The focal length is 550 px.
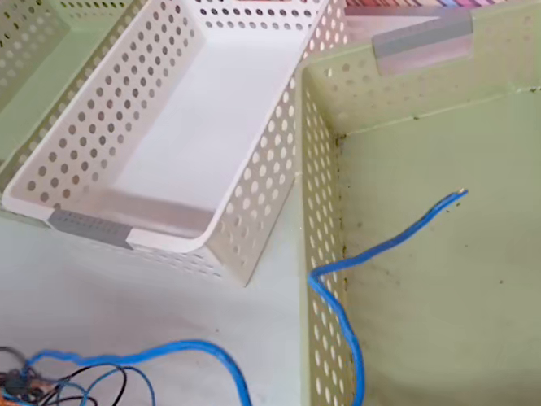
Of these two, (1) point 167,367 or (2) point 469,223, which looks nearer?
(2) point 469,223

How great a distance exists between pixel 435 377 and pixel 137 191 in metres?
0.33

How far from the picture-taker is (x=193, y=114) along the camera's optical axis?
582 mm

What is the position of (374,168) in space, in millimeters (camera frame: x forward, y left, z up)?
(458, -90, 28)

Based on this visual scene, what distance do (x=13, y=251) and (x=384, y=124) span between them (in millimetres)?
373

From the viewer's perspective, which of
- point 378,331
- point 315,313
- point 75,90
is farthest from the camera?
point 75,90

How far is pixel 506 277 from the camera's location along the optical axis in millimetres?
366

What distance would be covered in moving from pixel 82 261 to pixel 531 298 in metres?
0.39

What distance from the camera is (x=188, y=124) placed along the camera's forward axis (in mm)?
576

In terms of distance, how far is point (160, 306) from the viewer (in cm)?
46.8

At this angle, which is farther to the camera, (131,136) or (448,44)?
(131,136)

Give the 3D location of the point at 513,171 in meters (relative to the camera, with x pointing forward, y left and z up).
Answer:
(0.407, -0.192, 0.023)

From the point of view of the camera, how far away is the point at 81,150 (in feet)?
1.75

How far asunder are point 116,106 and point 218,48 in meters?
0.14

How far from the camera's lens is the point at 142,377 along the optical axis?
0.44 metres

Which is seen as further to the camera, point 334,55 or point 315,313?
point 334,55

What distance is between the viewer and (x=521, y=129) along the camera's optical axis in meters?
0.42

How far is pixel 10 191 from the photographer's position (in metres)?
0.48

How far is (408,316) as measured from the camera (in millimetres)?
379

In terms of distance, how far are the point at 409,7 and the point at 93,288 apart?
0.42 m

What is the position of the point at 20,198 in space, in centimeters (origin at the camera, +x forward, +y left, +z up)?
(49.2, 20.3, 0.6)

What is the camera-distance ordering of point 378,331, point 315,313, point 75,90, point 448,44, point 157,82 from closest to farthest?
point 315,313
point 378,331
point 448,44
point 75,90
point 157,82
